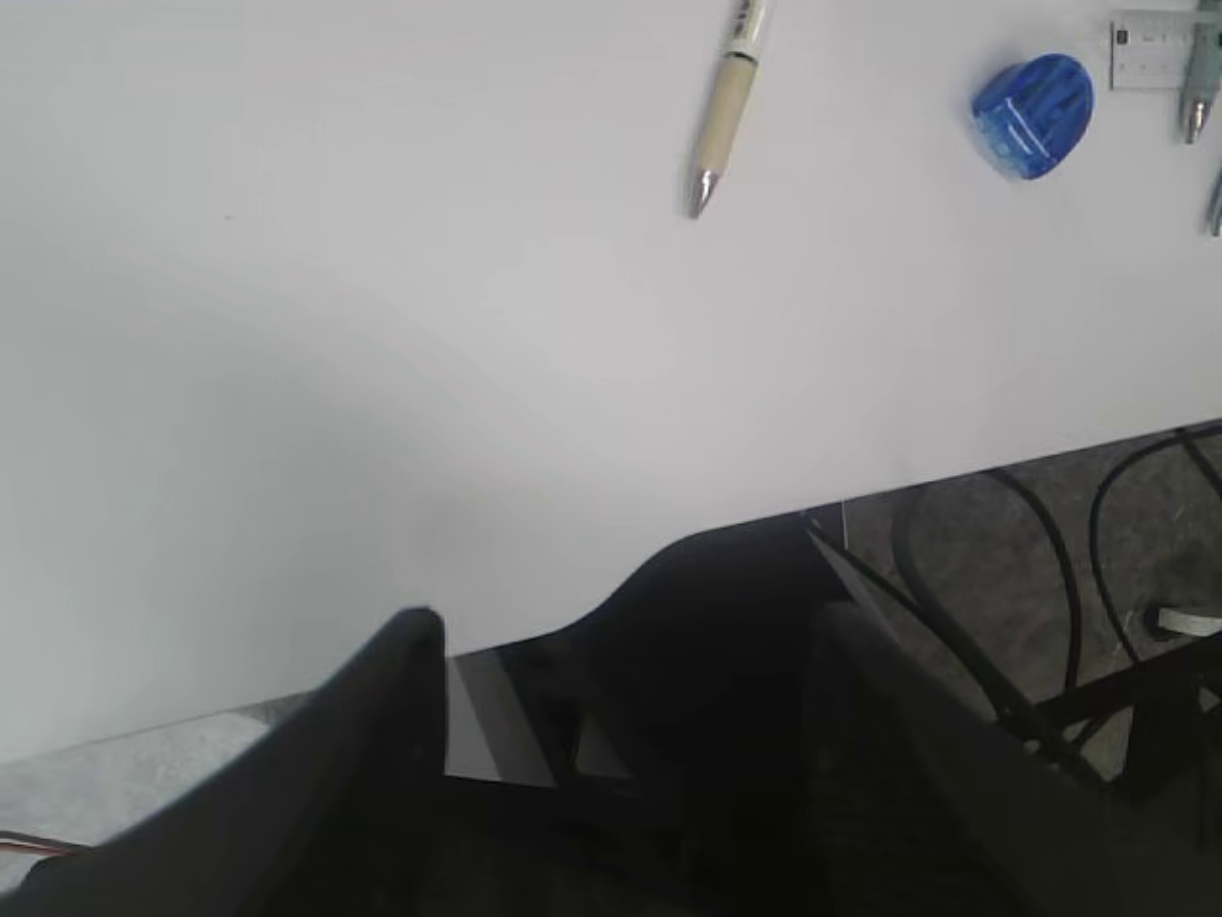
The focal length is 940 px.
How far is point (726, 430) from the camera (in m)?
0.34
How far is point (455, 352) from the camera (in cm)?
30.9
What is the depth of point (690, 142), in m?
0.32
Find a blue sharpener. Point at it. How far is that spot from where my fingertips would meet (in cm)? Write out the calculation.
Where the fingertips would meet: pixel (629, 675), depth ≈ 12.0 cm
Blue sharpener: pixel (1032, 115), depth ≈ 34.0 cm
Forward = object depth − fingertip depth = 34.0 − 12.0 = 22.0 cm
Right of the fingertips ≈ 14.9 cm
Down from the fingertips ≈ -14.4 cm
Total distance = √(forward² + right² + down²) = √(22.0² + 14.9² + (-14.4)²) = 30.2 cm
